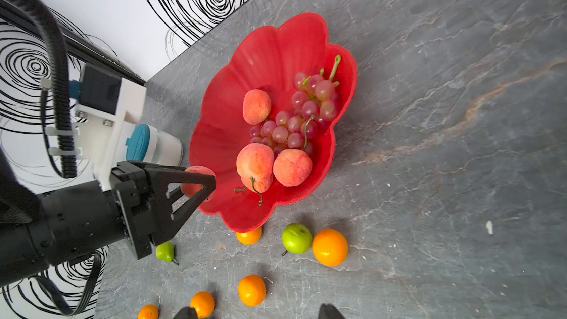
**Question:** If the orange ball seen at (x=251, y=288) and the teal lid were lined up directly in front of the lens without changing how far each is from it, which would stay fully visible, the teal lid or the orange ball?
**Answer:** the orange ball

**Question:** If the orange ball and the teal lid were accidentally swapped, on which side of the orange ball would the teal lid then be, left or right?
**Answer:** right

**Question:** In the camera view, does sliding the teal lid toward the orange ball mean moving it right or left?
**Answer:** right

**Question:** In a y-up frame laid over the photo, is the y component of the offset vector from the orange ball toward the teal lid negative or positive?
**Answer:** positive

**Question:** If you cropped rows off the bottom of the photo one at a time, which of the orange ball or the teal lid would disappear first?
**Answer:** the orange ball

